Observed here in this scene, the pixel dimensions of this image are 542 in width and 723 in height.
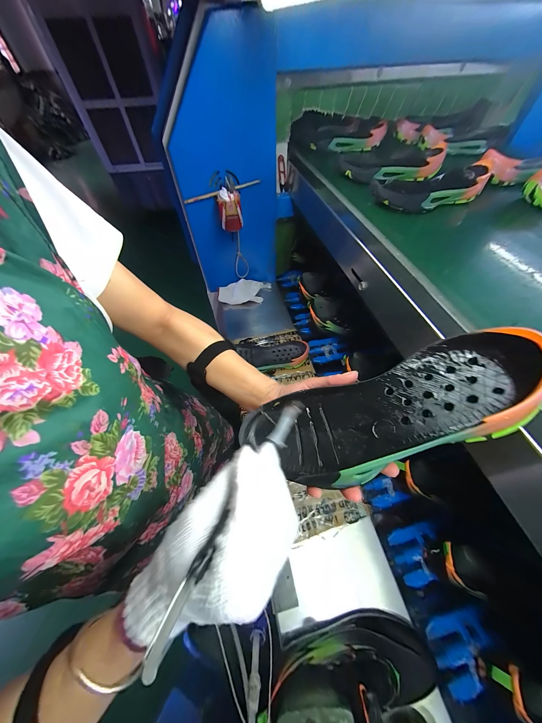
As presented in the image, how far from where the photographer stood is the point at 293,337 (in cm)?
78.2

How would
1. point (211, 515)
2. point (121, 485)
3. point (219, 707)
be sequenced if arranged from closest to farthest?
point (211, 515)
point (121, 485)
point (219, 707)

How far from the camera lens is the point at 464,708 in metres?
0.506

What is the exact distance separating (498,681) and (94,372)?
689 millimetres

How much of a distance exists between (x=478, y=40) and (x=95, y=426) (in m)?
1.075

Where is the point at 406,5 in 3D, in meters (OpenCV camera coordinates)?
(0.277, -0.725, 0.469)

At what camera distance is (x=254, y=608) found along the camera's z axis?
0.495 feet

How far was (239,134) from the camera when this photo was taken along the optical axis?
635mm

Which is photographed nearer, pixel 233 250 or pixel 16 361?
pixel 16 361

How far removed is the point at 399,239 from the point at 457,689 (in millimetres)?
824

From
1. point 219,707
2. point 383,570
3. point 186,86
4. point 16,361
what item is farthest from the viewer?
point 219,707

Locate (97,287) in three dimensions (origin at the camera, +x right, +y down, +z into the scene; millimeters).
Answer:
(-169, -72, 224)

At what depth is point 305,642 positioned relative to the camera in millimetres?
384

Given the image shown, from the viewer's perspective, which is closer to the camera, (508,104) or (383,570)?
(383,570)

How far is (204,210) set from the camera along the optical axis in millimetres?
714

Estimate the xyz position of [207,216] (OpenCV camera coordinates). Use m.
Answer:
(-0.203, -0.459, 0.729)

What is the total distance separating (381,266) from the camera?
0.377m

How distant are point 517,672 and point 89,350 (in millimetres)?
727

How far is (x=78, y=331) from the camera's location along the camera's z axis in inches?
6.96

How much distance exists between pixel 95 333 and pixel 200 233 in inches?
28.23

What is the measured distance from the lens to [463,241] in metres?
0.603

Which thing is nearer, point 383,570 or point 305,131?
point 383,570

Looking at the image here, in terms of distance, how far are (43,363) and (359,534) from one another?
600 millimetres
